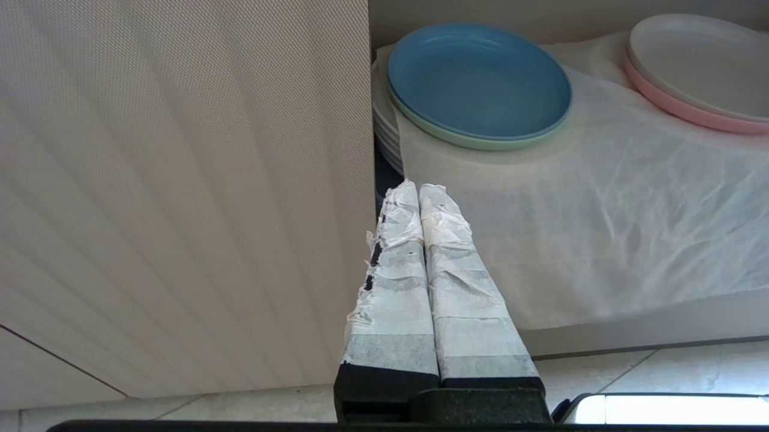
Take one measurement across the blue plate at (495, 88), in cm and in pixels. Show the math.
Real span ~ 19.3 cm
Edge pixels: (386, 77), (572, 97)
Span in the image = sqrt((572 - 386)**2 + (97 - 77)**2) = 187 px
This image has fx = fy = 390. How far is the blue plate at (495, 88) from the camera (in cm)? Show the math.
Distance = focal length * real span / span in the image = 390 * 19.3 / 187 = 40.3 cm
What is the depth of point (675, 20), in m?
0.48
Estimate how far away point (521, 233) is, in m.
0.38
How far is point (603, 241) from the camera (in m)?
0.40
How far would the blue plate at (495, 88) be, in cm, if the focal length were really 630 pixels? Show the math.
Distance = focal length * real span / span in the image = 630 * 19.3 / 187 = 65.0 cm
